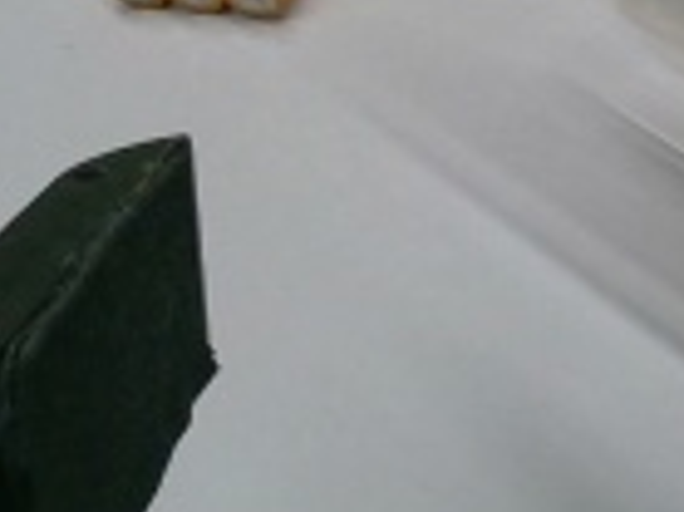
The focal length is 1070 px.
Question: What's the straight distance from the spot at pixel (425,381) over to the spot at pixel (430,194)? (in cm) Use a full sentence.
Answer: The estimated distance from the spot at pixel (430,194) to the spot at pixel (425,381) is 4.0 cm.

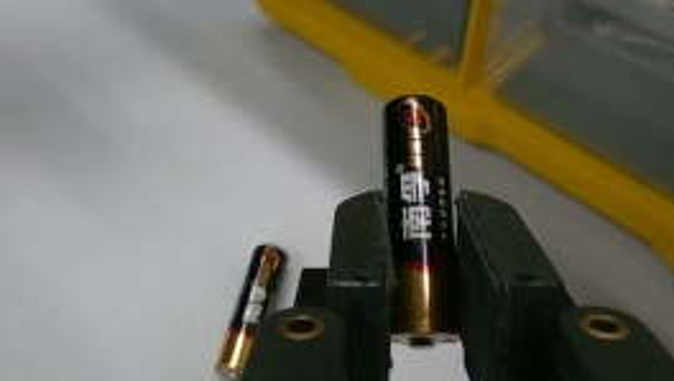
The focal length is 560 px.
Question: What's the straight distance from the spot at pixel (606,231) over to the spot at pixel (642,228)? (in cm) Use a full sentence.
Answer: The estimated distance from the spot at pixel (642,228) to the spot at pixel (606,231) is 1.7 cm.

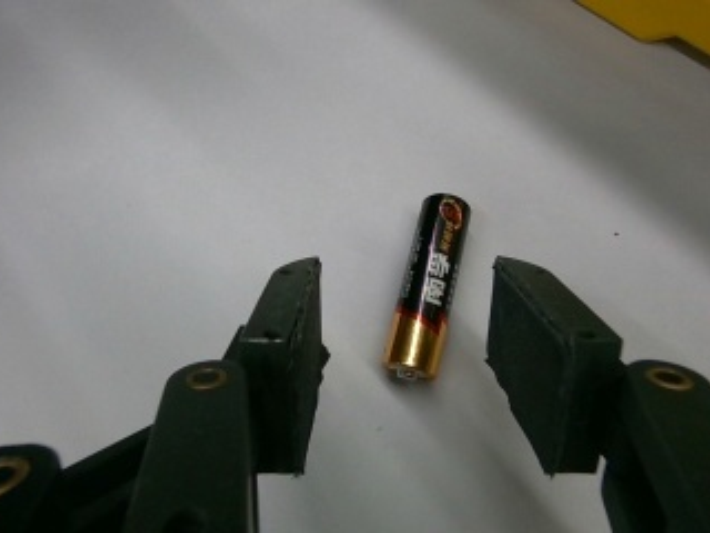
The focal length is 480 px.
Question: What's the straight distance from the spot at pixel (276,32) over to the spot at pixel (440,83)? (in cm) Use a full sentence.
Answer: The estimated distance from the spot at pixel (440,83) to the spot at pixel (276,32) is 6.6 cm.

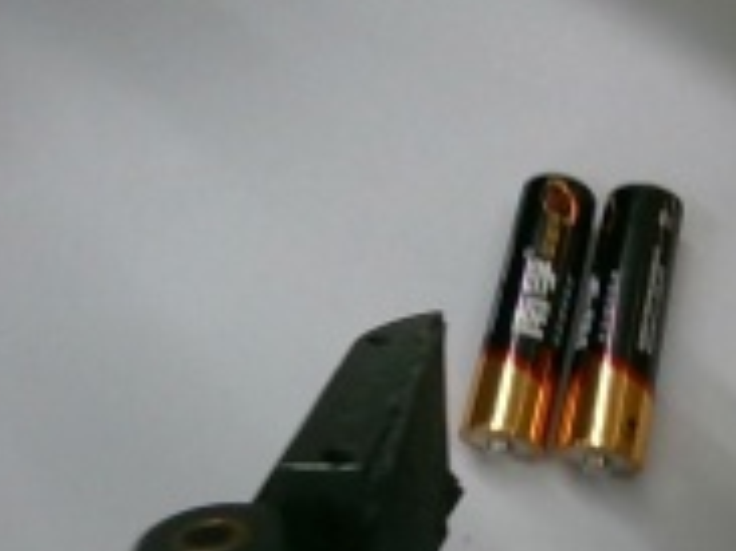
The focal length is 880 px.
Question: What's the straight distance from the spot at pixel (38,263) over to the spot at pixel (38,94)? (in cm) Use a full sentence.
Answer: The estimated distance from the spot at pixel (38,94) to the spot at pixel (38,263) is 4.9 cm.

